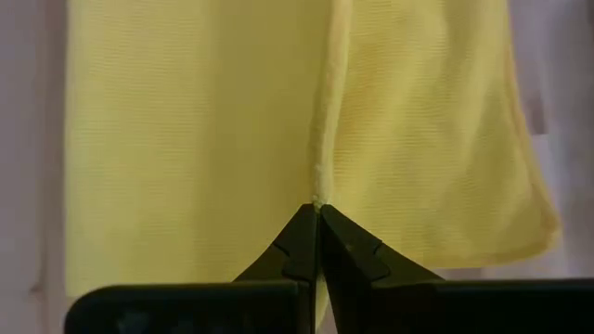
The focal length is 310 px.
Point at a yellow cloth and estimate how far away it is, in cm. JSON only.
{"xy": [236, 94], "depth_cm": 15.6}
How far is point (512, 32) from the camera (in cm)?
16.4
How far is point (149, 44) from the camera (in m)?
0.155
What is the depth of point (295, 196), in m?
0.152
